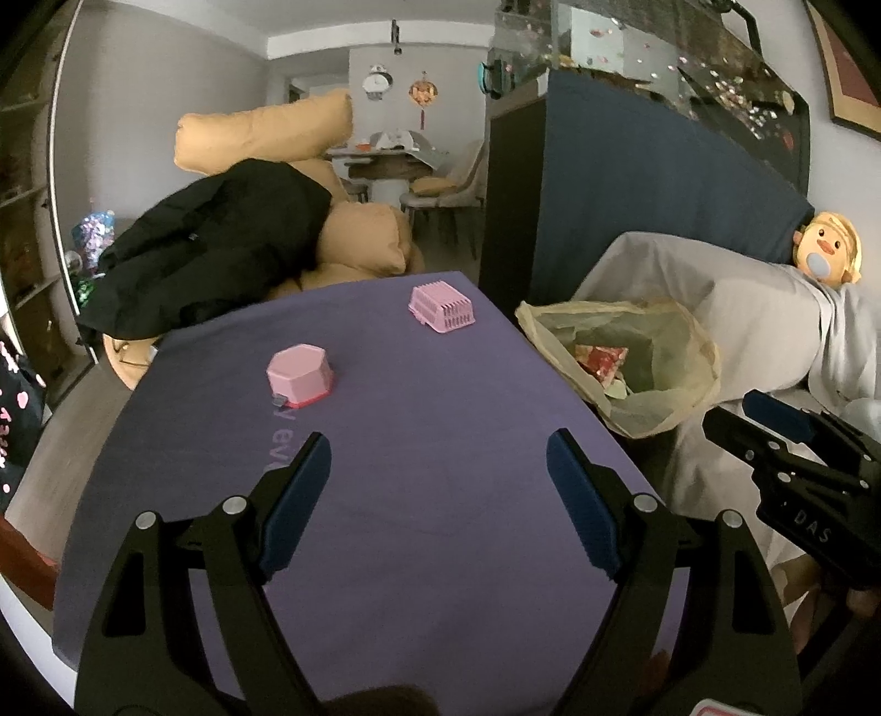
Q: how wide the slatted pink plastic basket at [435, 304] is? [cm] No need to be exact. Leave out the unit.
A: 8
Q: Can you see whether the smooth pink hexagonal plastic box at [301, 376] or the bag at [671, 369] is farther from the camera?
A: bag
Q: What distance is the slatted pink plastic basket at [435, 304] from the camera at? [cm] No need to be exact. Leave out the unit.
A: 41
